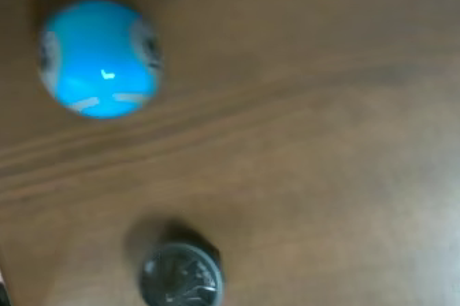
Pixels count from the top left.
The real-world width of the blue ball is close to 5.6 centimeters.
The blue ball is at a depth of 20.9 centimeters.
